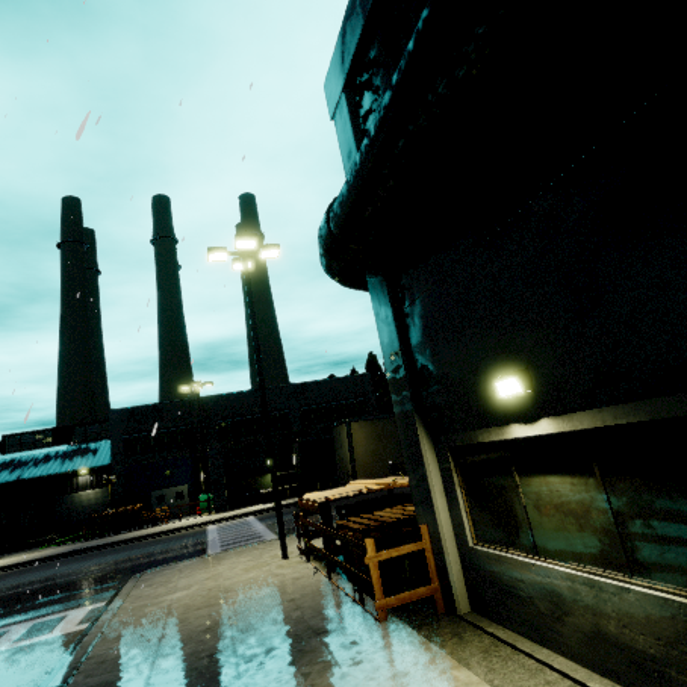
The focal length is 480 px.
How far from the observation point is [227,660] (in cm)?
769

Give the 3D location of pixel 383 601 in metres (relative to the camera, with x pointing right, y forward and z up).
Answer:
(0.65, 8.02, -4.07)

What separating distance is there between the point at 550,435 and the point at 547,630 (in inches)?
97.0

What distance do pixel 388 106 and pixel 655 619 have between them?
587 centimetres

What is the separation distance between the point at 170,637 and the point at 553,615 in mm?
6976

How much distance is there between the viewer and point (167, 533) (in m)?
31.9

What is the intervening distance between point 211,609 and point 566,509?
834cm

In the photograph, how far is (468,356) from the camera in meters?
6.98

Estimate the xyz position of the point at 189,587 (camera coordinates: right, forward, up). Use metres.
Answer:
(-4.04, 13.35, -6.39)

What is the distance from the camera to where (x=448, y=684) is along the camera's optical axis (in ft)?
18.5

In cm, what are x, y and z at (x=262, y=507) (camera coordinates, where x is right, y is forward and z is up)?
(-561, 3482, -1132)

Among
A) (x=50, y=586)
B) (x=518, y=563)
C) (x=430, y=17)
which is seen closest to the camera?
(x=430, y=17)

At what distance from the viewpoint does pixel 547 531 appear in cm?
604

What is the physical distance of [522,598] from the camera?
650 centimetres

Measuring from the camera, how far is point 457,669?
5926mm

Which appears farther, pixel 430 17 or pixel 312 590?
pixel 312 590

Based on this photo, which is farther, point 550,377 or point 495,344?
point 495,344

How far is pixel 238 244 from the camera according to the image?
15715mm

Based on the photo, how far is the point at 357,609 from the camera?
29.0ft

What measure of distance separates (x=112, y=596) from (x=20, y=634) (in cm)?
251

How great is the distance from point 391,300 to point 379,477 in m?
13.5

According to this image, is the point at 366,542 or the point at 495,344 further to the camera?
the point at 366,542

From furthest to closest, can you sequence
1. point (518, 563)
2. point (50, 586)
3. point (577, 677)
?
1. point (50, 586)
2. point (518, 563)
3. point (577, 677)
